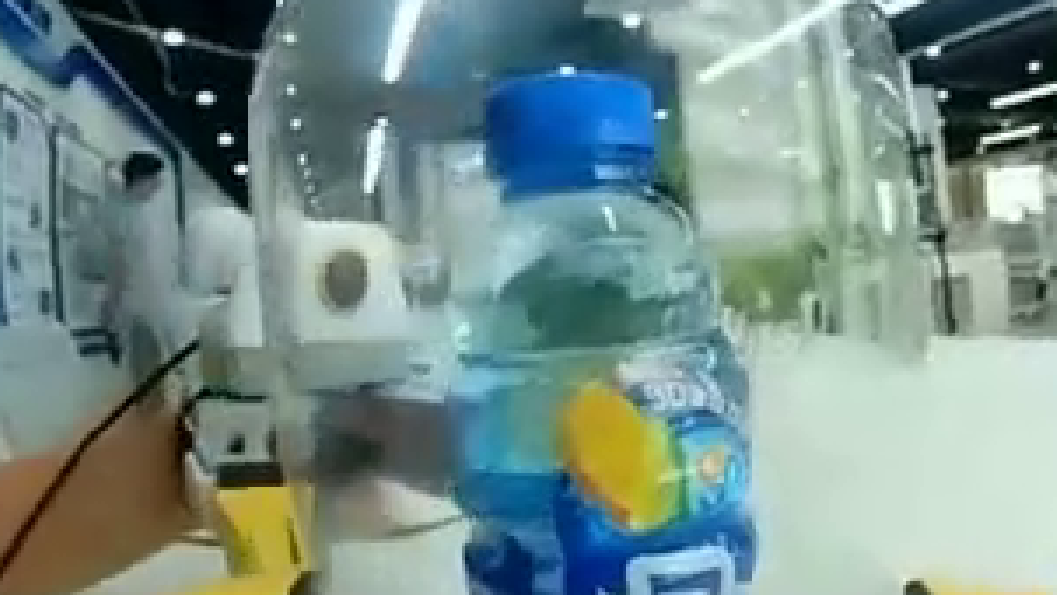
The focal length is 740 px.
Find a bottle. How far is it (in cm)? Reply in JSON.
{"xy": [603, 383], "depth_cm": 13.8}
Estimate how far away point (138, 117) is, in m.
4.732
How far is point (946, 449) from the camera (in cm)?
56.5
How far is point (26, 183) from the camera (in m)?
2.608
